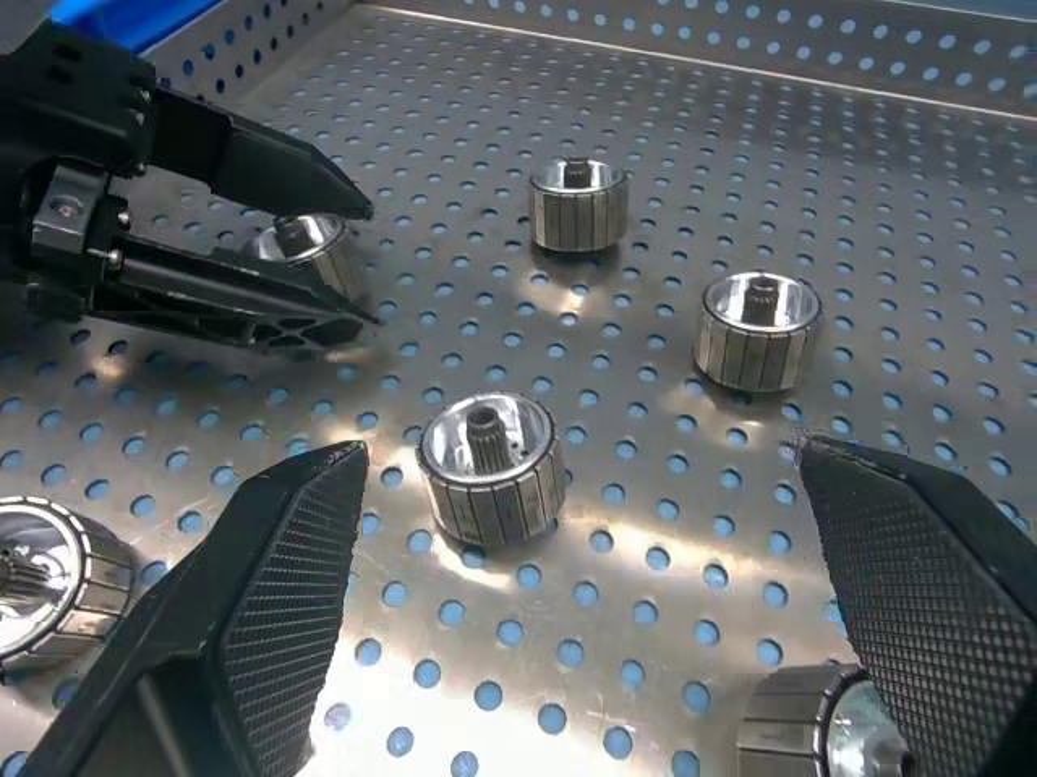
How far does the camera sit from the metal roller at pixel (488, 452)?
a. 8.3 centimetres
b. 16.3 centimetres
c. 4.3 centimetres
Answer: b.
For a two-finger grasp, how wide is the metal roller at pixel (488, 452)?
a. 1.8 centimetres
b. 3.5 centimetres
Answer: b.
